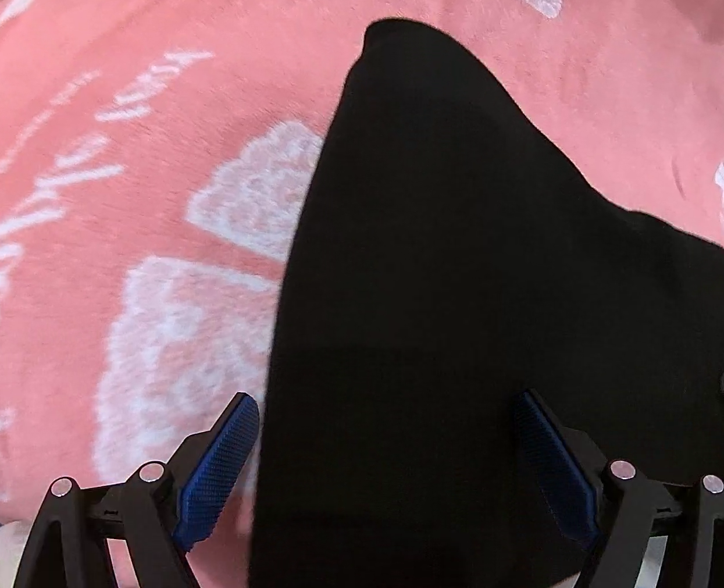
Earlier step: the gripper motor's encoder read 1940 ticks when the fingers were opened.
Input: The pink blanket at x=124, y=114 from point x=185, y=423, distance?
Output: The distance separating the pink blanket at x=124, y=114 and point x=185, y=423 is roughly 16.4 centimeters.
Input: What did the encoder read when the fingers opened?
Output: 1940 ticks
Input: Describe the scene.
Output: A piece of plain black fabric lies on a pink cloth printed with white citrus-slice shapes and lettering. Two dark gripper fingers with blue pads reach in from the bottom of the view.
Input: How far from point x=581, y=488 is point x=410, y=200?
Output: The estimated distance from point x=581, y=488 to point x=410, y=200 is 11.6 centimeters.
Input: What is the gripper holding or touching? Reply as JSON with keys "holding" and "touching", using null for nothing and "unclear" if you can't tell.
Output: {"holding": null, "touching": "unclear"}
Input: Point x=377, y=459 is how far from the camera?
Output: The depth of point x=377, y=459 is 10.2 centimeters.
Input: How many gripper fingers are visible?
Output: Two
